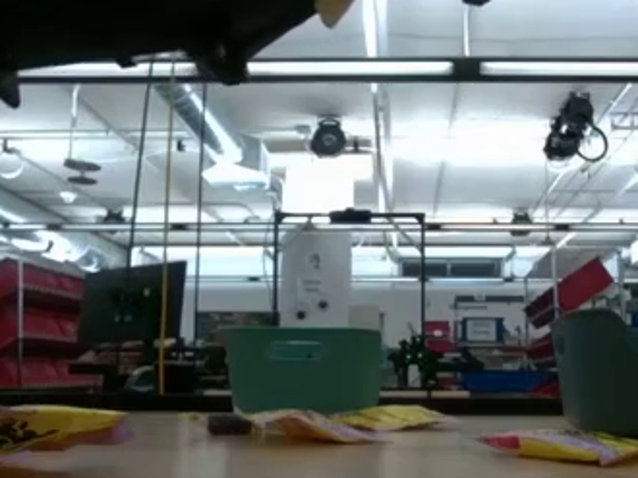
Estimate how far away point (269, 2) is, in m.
0.353
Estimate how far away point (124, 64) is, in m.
0.390
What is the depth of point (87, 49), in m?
0.360
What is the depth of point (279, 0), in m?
0.355
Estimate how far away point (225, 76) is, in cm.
44.0
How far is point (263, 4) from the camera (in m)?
0.352
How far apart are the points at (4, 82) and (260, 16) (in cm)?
14.9
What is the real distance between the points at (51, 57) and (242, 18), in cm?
11.5
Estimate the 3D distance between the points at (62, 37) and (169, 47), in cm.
5.6
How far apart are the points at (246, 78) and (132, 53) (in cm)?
9.6
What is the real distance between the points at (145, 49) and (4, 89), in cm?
8.1
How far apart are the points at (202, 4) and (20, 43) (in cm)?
11.8
